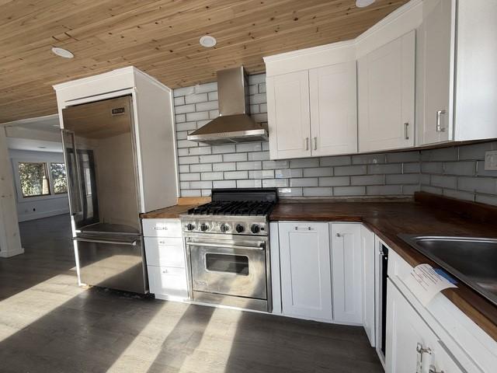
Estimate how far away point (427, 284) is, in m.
0.813
